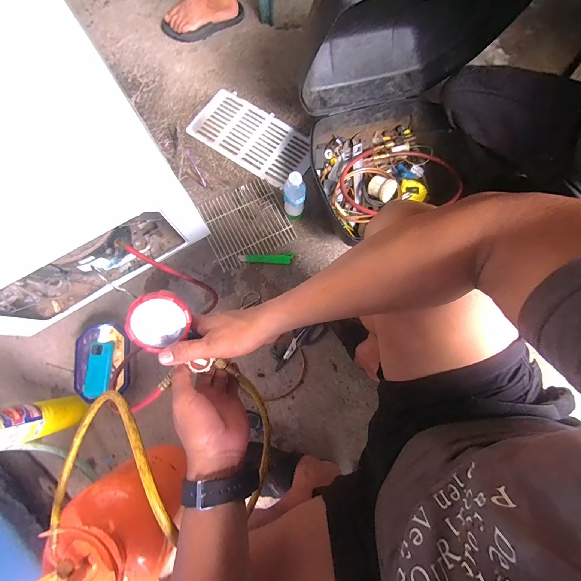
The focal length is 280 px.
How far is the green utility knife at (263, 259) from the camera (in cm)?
80.9
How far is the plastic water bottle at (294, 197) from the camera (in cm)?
75.8
